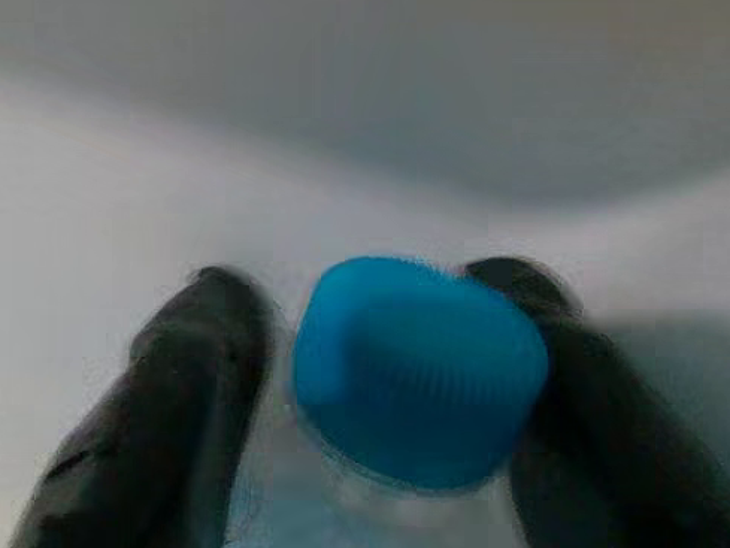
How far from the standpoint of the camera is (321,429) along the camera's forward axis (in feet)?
0.255

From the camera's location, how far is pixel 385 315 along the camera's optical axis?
0.076 meters

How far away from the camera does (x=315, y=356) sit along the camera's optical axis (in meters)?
0.077

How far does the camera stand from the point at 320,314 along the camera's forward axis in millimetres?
79

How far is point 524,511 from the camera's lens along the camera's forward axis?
7.6 cm

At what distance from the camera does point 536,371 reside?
74 mm

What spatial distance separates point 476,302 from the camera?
7.8cm

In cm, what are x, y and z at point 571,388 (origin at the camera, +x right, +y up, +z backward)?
(2.3, -1.3, -7.1)

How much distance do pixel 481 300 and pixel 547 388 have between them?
13 mm

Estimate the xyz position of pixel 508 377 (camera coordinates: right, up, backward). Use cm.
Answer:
(1.7, -1.2, -7.4)

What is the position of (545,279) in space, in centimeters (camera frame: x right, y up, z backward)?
(2.9, -0.1, -10.0)

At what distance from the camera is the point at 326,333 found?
0.077m

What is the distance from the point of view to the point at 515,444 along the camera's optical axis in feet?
0.251
